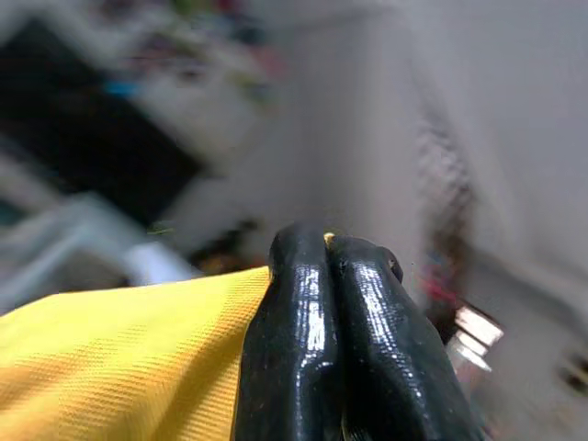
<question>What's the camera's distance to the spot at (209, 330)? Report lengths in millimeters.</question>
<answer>91 millimeters</answer>
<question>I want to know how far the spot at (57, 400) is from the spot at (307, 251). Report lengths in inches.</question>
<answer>2.8 inches</answer>
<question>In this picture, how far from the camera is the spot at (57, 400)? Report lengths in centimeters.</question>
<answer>9.0 centimeters</answer>
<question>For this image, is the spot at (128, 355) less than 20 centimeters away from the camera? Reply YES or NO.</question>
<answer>YES</answer>
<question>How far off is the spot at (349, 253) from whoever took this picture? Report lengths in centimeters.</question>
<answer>7.8 centimeters</answer>
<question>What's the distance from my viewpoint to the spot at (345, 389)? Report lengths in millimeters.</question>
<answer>61 millimeters</answer>
